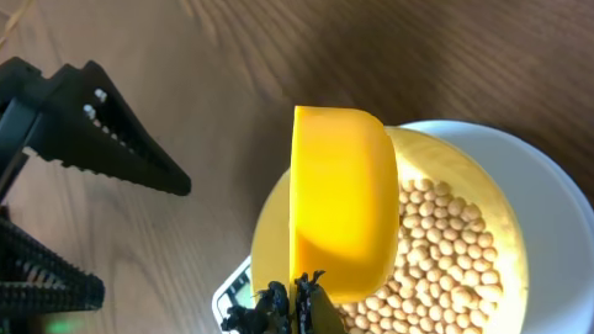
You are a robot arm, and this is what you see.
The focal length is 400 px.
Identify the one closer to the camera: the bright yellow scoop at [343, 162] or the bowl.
bright yellow scoop
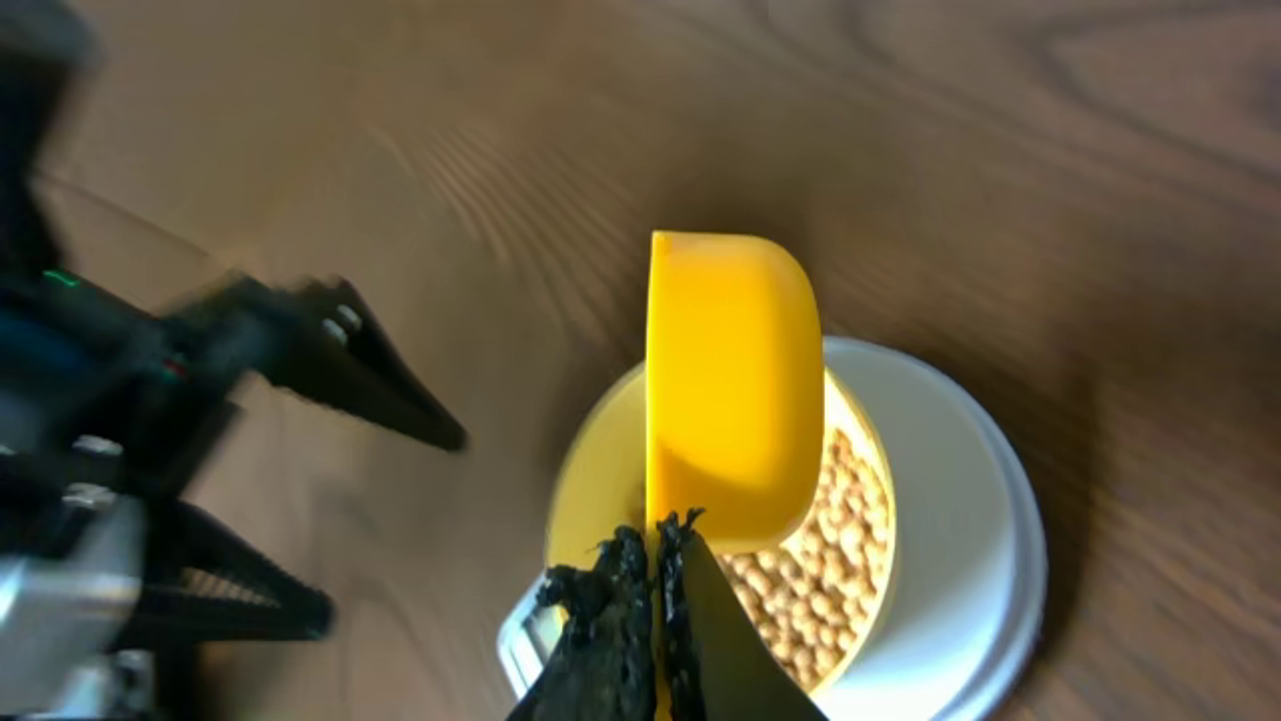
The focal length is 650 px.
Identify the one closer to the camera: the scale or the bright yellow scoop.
bright yellow scoop
